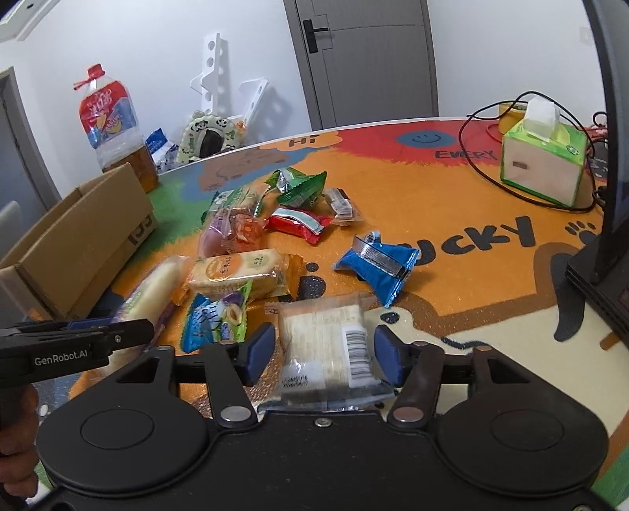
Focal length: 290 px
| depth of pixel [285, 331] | 14.2 centimetres |
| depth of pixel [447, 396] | 12.7 centimetres |
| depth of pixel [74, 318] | 21.3 centimetres |
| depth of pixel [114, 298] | 26.0 centimetres |
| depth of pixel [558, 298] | 16.2 centimetres |
